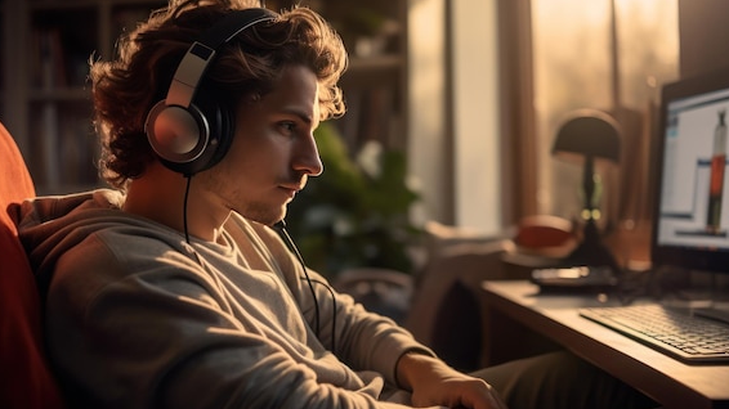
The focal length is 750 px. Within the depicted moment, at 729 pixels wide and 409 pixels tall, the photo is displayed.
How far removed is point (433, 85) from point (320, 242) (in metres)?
0.99

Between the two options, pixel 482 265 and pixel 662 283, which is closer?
pixel 662 283

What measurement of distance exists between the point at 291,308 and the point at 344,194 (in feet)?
7.75

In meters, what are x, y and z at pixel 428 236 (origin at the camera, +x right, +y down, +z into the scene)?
(0.24, 0.12, 2.81)

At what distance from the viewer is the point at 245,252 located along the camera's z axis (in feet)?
3.64

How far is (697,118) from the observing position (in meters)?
1.30

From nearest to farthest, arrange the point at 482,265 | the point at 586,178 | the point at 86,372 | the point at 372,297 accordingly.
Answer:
the point at 86,372, the point at 586,178, the point at 482,265, the point at 372,297

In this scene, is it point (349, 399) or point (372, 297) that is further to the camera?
point (372, 297)

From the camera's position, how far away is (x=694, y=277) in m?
1.57

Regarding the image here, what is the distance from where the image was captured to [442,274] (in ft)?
6.91

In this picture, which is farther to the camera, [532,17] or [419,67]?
[419,67]

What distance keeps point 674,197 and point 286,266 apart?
72 cm

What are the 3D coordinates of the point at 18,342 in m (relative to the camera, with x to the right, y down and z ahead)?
(-0.33, 0.13, 0.72)

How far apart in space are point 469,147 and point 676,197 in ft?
7.08

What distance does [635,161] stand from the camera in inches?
80.3

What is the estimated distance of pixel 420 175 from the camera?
12.2ft

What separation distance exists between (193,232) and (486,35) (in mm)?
2688

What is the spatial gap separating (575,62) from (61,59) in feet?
8.66

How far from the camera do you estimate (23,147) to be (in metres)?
3.94

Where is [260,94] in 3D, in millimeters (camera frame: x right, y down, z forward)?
(-128, -136, 936)

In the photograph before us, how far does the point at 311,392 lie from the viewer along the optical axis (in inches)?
29.7

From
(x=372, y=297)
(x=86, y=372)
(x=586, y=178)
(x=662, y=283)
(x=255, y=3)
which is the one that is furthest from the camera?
(x=372, y=297)

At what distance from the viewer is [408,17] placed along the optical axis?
11.7 feet
